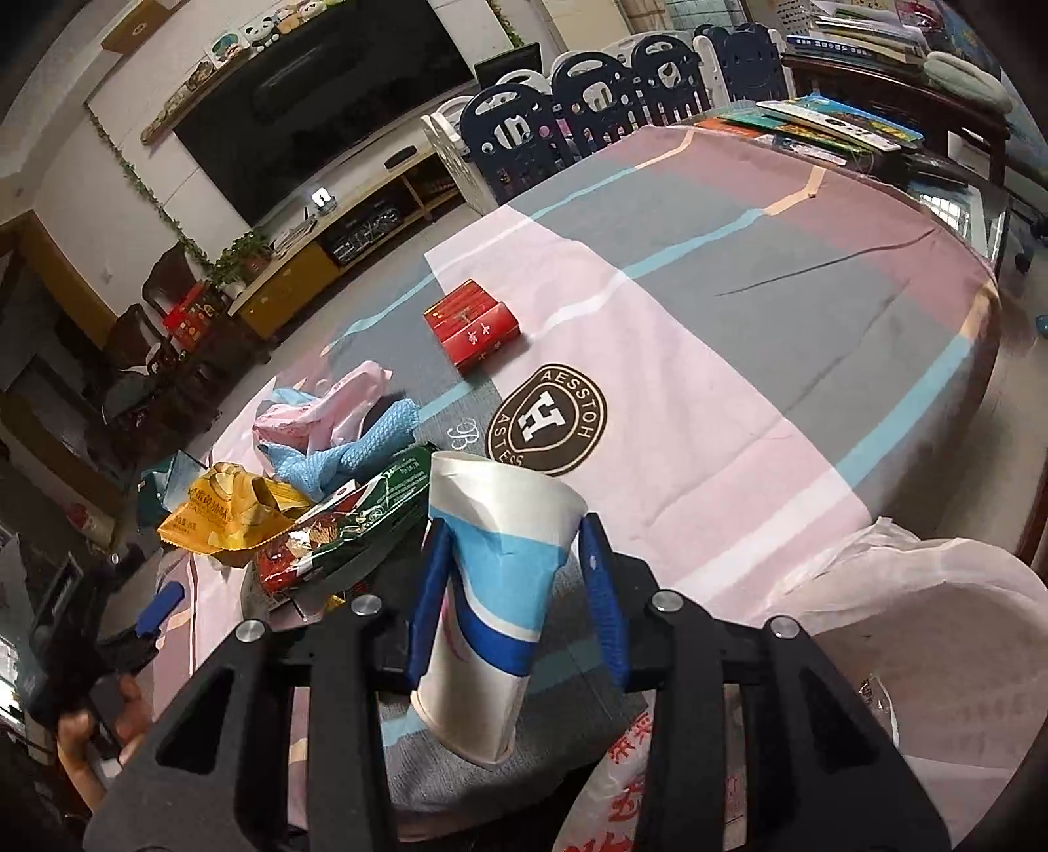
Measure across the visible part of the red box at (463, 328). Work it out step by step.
True size: about 5.3 cm
Opposite edges: (441, 344), (500, 302)
Size in the image = sqrt((500 - 441)^2 + (344 - 302)^2) = 72 px
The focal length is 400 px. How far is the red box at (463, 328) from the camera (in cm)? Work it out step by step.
Depth = focal length * true size / size in the image = 400 * 5.3 / 72 = 29.4 cm
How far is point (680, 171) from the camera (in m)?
0.365
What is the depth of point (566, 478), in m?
0.215
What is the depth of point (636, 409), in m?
0.221
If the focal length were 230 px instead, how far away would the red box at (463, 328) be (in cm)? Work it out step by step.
Depth = focal length * true size / size in the image = 230 * 5.3 / 72 = 16.9 cm
